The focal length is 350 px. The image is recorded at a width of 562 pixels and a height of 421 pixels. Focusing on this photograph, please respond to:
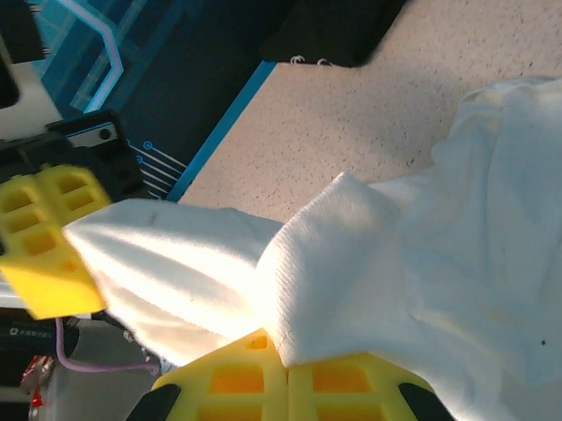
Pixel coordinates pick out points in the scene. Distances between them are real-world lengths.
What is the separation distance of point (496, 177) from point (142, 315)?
0.277m

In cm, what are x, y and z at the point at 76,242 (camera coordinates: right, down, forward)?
(-7.2, 1.1, 12.4)

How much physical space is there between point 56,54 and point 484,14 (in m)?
0.628

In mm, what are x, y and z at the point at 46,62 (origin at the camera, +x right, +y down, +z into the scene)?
(-385, -243, 575)

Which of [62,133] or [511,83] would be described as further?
[511,83]

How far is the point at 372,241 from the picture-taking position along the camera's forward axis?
0.256 feet

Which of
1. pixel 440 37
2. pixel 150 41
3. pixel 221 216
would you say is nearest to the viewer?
pixel 221 216

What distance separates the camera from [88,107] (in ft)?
2.077

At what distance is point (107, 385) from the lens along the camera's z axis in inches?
24.70

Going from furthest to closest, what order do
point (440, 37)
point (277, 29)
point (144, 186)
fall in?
point (277, 29) → point (440, 37) → point (144, 186)

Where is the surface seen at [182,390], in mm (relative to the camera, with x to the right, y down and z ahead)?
(-17, 32, 61)

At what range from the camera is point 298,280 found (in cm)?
7.2

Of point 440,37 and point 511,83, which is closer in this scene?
point 511,83

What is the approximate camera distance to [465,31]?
40.7 cm

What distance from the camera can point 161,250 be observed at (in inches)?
4.29

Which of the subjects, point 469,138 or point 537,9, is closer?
point 469,138

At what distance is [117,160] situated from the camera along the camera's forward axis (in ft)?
0.642

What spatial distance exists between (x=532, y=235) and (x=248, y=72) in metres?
0.628

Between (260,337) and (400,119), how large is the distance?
39.5 cm

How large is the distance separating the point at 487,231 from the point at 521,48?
0.220 meters

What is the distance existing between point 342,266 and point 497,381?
21.1cm

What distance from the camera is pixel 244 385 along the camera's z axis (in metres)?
0.071

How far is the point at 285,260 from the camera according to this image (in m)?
0.074
